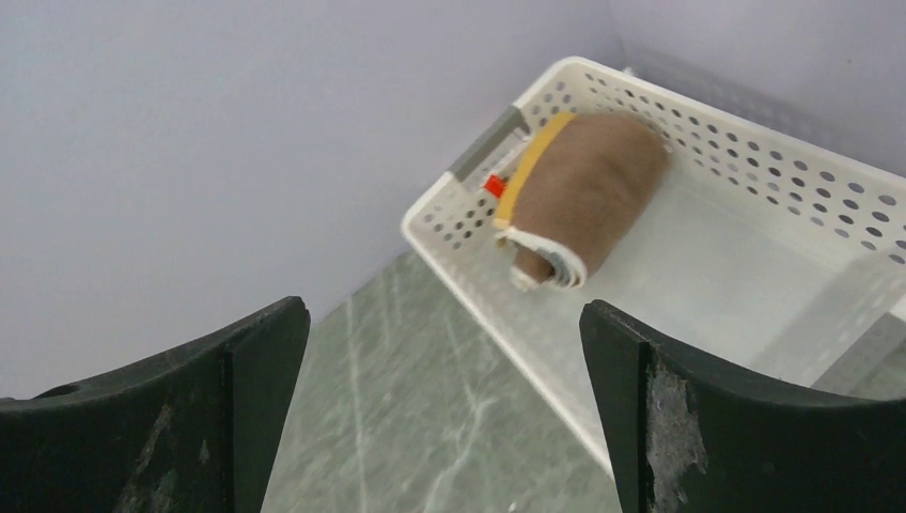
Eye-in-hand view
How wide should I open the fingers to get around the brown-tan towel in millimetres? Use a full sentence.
The span of the brown-tan towel from edge to edge is 100 mm.
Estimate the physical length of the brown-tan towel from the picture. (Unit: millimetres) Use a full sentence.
Lengthwise, the brown-tan towel comes in at around 156 mm.
